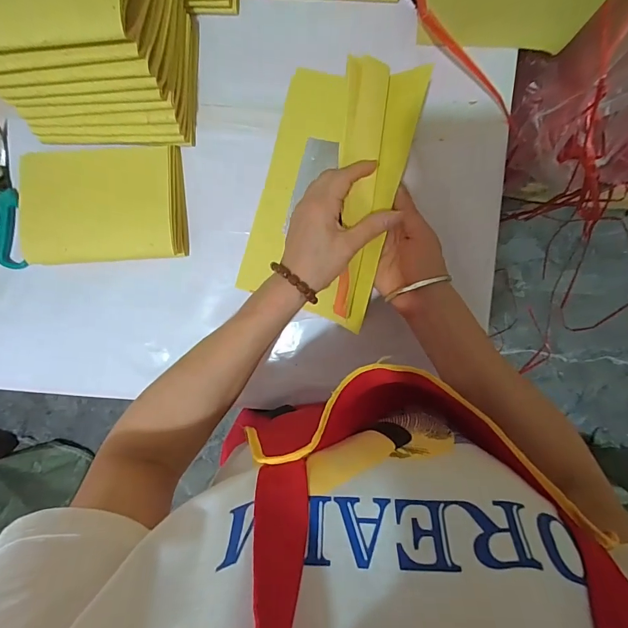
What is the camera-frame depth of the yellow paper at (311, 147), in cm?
37.2
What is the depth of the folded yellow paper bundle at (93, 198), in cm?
41.1
